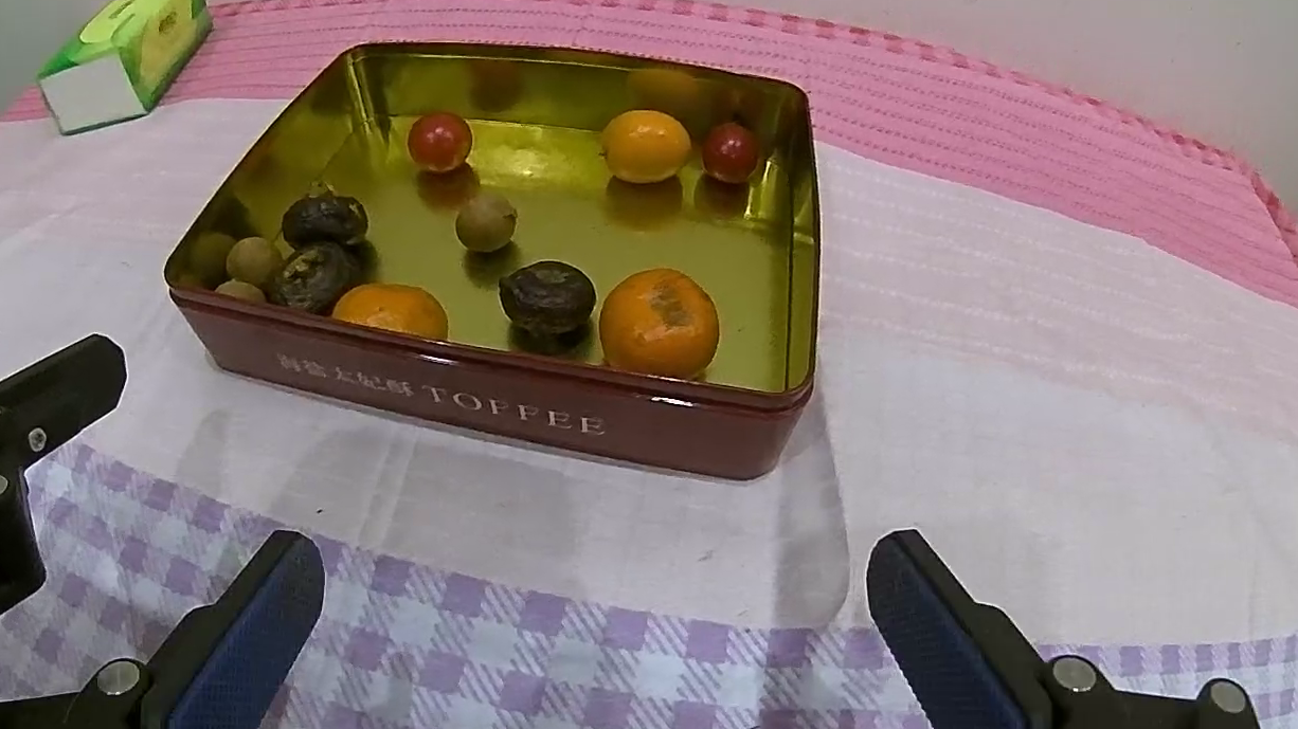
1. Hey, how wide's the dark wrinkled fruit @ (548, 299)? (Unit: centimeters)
It's about 3.3 centimeters across.
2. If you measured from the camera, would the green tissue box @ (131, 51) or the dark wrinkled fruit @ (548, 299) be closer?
The dark wrinkled fruit, I think.
